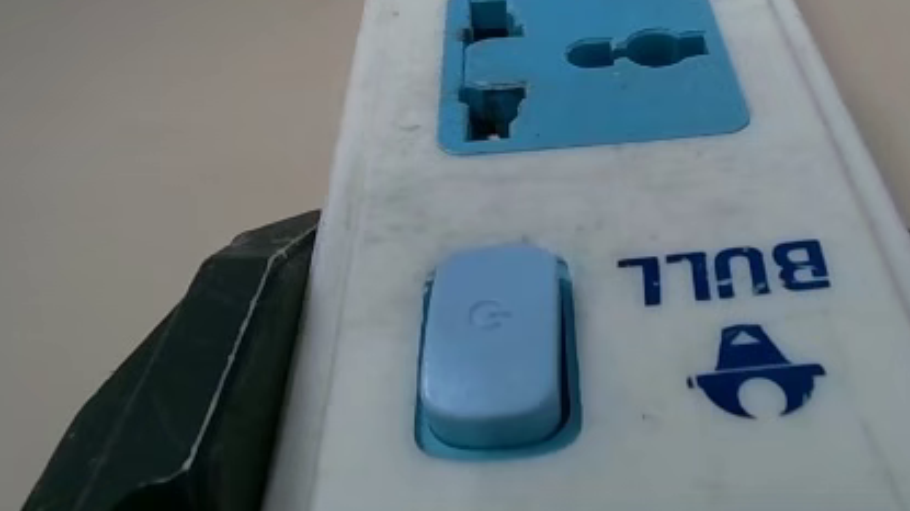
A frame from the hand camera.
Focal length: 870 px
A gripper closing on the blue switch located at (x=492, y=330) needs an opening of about 11 mm.
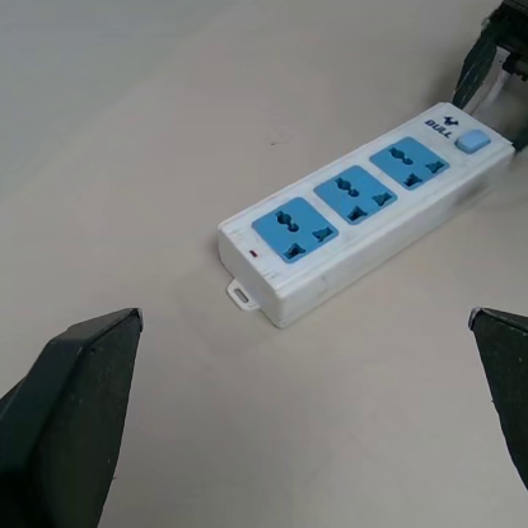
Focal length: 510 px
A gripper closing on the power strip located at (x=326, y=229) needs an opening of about 59 mm.
